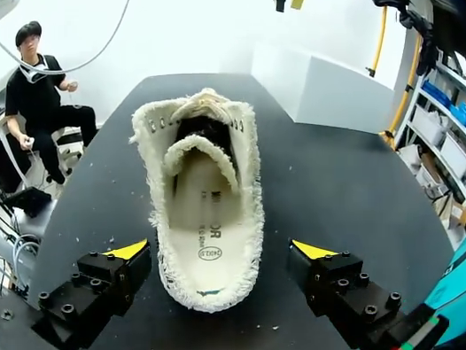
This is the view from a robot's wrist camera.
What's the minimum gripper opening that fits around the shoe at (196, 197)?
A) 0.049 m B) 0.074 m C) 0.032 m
B
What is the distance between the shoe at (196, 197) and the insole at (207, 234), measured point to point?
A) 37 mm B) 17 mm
A
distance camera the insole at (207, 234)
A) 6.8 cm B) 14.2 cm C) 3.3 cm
B
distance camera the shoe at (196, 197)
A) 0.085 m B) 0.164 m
B
